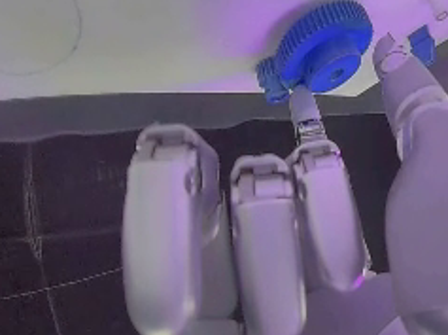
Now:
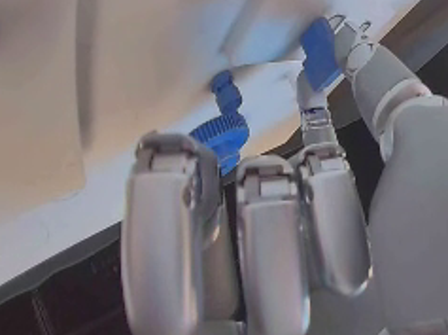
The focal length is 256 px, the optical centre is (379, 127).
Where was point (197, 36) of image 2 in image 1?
out of view
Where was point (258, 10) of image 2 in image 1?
out of view
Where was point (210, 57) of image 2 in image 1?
out of view
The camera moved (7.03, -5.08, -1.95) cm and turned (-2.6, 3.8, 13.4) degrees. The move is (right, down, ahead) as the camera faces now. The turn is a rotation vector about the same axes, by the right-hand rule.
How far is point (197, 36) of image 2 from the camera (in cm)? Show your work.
Same point in image 1: out of view, so can't triangulate
Depth ≈ 8.6 cm
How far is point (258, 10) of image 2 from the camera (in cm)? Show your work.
Same point in image 1: out of view, so can't triangulate
Depth ≈ 9.6 cm
